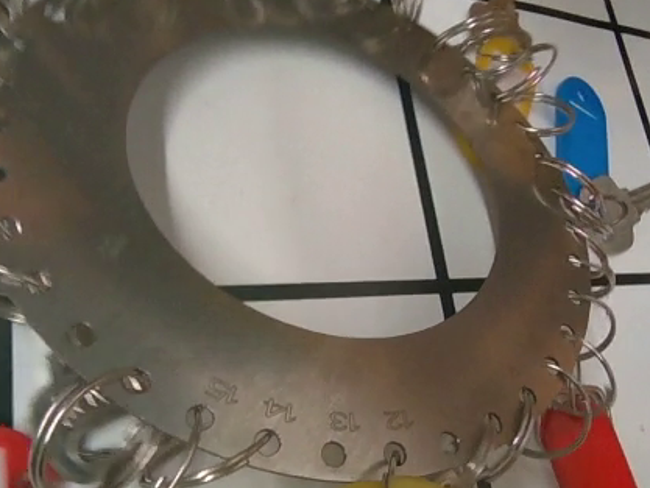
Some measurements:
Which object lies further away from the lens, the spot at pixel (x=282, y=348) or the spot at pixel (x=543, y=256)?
In terms of distance to the camera, between the spot at pixel (x=282, y=348) and the spot at pixel (x=543, y=256) the larger belongs to the spot at pixel (x=543, y=256).
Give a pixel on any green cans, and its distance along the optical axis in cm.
I can't see the green cans here.
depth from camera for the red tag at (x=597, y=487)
The red tag at (x=597, y=487) appears at a camera distance of 14.5 centimeters.
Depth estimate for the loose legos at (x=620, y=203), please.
I don't see the loose legos anywhere in the frame.
